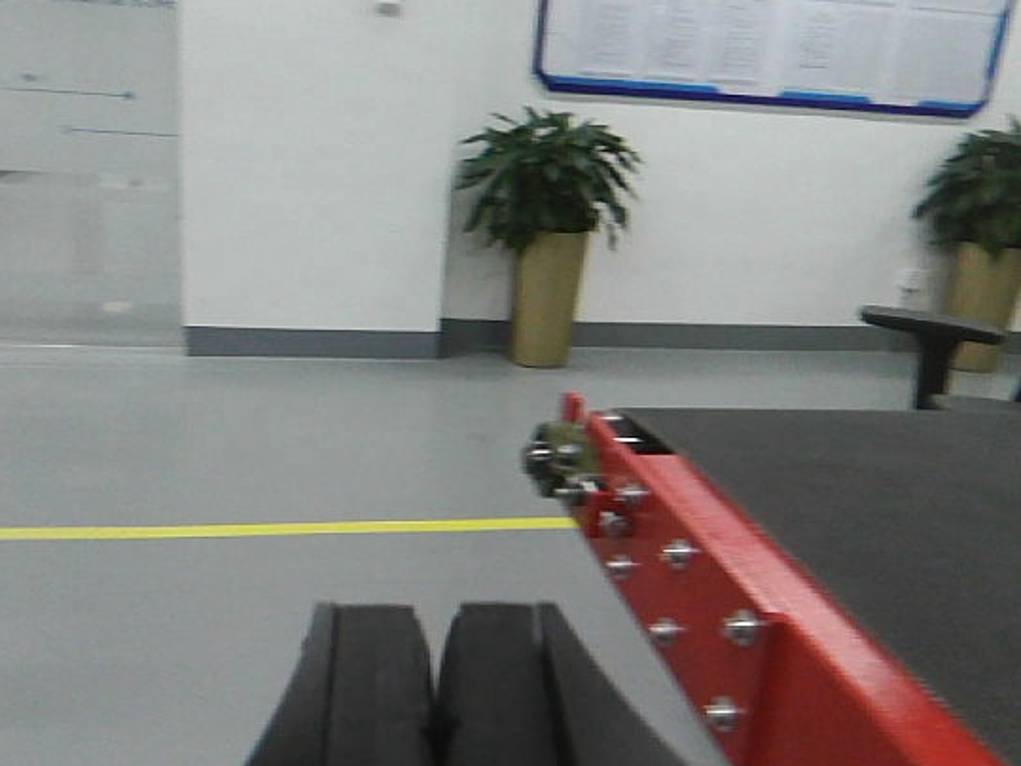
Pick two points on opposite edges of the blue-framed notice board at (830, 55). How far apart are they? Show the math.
True size: about 181.4 cm
Edges: (535, 55), (999, 55)
Apparent size = 999 - 535 = 464 px
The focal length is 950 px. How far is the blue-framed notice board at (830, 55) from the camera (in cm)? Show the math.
Distance = focal length * true size / apparent size = 950 * 181.4 / 464 = 371.4 cm
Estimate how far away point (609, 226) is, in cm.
360.2
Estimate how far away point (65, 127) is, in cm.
318.0
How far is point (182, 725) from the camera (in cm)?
149.7
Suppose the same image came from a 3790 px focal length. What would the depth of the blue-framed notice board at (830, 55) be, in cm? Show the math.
Distance = focal length * true size / apparent size = 3790 * 181.4 / 464 = 1481.7 cm
